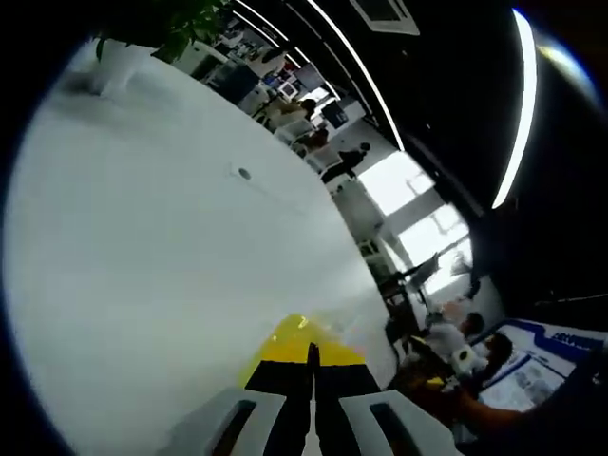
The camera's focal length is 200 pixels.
In three-dimensional space, how far apart are pixel (224, 316) and the small round port @ (244, 174)?
35.3 centimetres

Okay, pixel (443, 203) versus pixel (185, 349): which one's closer to the camera?
Pixel (185, 349)

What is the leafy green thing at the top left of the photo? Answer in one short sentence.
It is a potted plant in a white pot.

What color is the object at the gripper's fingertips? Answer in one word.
Yellow

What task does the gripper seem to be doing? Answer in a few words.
Picking up a yellow item

Does pixel (360, 102) appear deeper in the image than the small round port @ (244, 174)?
Yes

